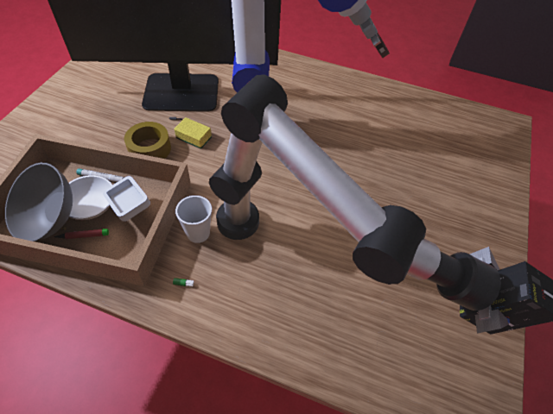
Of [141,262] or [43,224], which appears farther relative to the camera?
[43,224]

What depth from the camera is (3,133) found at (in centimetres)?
115.7

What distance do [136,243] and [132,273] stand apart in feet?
0.39

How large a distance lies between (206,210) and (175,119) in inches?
15.24

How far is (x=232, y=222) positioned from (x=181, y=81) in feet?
1.77

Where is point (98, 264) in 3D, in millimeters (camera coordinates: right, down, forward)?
(-368, 119, 867)

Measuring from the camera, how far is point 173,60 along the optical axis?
3.910 feet

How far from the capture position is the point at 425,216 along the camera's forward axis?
3.457 ft

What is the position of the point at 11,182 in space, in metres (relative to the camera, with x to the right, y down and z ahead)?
(-0.627, -0.058, 0.993)

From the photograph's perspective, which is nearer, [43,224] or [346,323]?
[346,323]

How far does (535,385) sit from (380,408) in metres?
1.20

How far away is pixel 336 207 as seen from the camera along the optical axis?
61.0cm

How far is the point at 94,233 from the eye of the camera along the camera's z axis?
964 millimetres

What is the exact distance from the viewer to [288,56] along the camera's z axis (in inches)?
56.03

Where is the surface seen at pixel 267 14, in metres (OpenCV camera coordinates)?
(-0.024, -0.500, 1.088)

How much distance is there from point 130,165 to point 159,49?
350 millimetres

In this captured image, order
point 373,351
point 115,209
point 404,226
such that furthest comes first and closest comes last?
point 115,209 → point 373,351 → point 404,226

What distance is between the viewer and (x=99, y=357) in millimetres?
1611

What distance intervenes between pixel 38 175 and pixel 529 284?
100.4 centimetres

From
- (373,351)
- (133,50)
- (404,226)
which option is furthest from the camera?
(133,50)

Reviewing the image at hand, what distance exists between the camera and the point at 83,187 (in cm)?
103.7

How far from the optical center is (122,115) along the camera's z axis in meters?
1.22

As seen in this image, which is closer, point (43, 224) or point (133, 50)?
point (43, 224)
